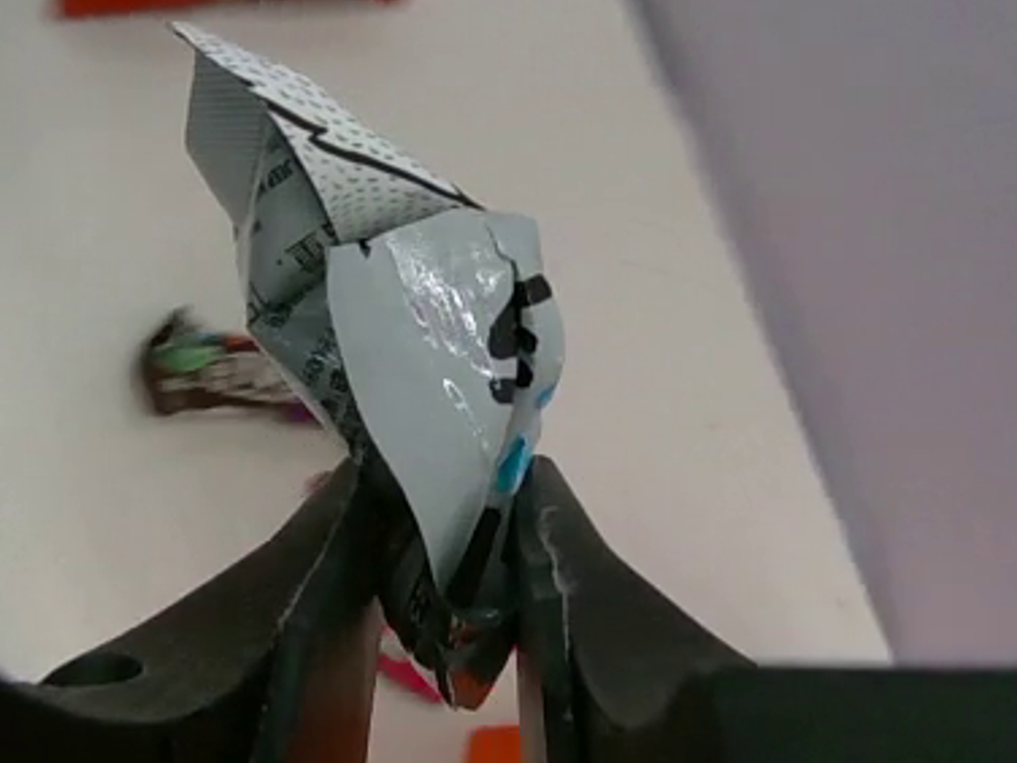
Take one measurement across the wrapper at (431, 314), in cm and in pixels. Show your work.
Physical size ≈ 3.4 cm
Edges: (292, 382), (540, 261)
Apparent size = √((540 - 292)² + (382 - 261)²) = 276 px
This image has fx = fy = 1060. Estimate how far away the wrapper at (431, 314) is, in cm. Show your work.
Depth = focal length × physical size / apparent size = 1060 × 3.4 / 276 = 13.1 cm
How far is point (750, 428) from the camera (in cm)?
66.7
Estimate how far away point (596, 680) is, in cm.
7.3
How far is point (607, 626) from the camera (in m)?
0.086
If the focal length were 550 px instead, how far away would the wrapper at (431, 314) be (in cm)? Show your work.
Depth = focal length × physical size / apparent size = 550 × 3.4 / 276 = 6.8 cm
